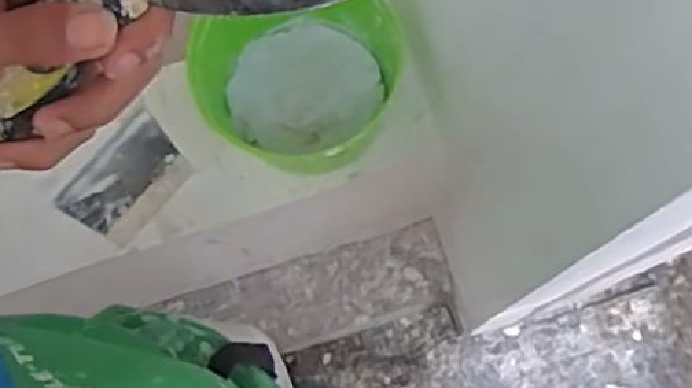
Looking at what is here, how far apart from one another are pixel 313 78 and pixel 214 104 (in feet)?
0.398

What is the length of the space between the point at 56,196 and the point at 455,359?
2.538ft

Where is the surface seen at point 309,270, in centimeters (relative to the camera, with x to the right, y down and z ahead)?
(-5.7, 12.0, 132.8)

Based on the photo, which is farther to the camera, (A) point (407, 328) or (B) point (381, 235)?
(A) point (407, 328)

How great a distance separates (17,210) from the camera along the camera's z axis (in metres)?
0.962

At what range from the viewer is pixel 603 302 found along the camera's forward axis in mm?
1451

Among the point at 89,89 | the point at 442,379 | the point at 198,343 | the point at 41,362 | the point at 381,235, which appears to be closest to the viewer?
the point at 89,89

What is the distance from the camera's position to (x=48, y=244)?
3.113 ft

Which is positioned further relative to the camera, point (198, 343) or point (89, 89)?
point (198, 343)

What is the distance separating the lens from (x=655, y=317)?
1.441 meters

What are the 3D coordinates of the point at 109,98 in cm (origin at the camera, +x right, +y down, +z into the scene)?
(-8.6, -3.5, 31.0)

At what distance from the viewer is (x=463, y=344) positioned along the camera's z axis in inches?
57.74

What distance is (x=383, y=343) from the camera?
147.4 centimetres

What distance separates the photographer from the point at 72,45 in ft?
0.944

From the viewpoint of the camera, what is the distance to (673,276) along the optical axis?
58.47 inches

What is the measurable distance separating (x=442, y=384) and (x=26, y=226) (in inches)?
31.03

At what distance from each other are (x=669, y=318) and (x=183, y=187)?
0.943m

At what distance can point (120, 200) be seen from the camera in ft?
3.148

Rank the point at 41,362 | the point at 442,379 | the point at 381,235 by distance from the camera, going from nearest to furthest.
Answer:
the point at 41,362 → the point at 381,235 → the point at 442,379

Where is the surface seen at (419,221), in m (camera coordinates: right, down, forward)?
(0.115, 0.043, 1.306)

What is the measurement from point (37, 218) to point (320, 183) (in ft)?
1.044

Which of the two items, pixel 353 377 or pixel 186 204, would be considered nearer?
pixel 186 204

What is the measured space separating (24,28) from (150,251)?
0.686 metres
